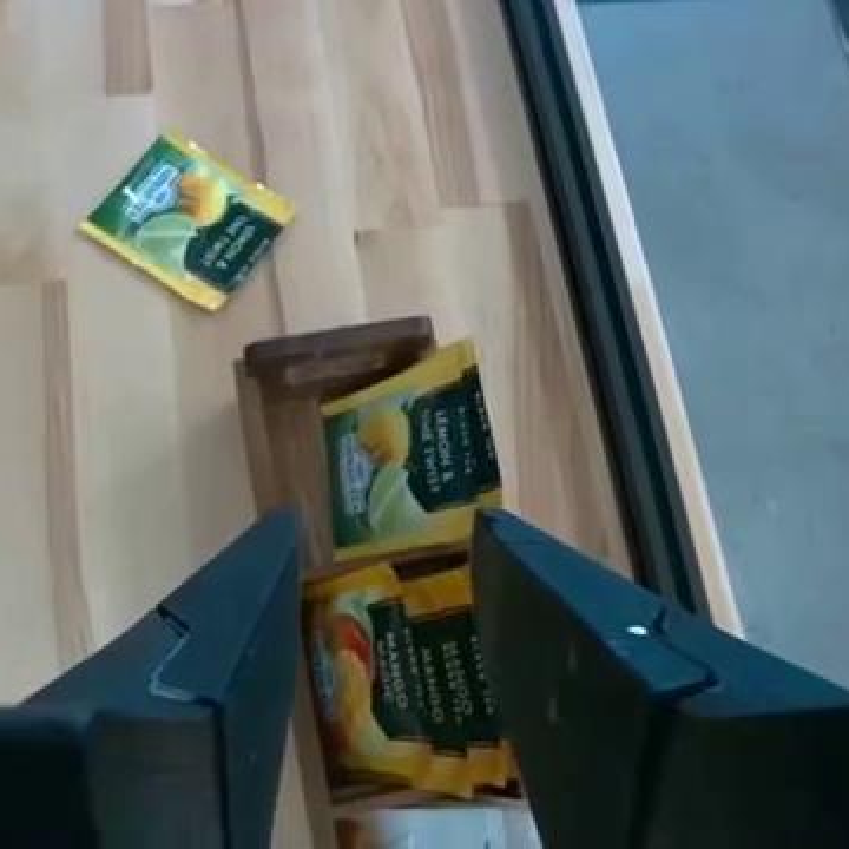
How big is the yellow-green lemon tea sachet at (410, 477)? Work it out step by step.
Physical span ≈ 6.4 cm
Edge pixels: (393, 379), (423, 546)
Span in pixels = √((423 − 393)² + (546 − 379)²) = 170 px
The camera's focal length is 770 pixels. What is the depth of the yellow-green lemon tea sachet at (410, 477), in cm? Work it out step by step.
Distance from the camera = focal length × physical span ÷ span in pixels = 770 × 6.4 ÷ 170 = 29.0 cm
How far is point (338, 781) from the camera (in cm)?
25.9
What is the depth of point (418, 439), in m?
0.278
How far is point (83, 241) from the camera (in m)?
0.350
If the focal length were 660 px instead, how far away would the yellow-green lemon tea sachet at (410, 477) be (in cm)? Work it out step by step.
Distance from the camera = focal length × physical span ÷ span in pixels = 660 × 6.4 ÷ 170 = 24.8 cm
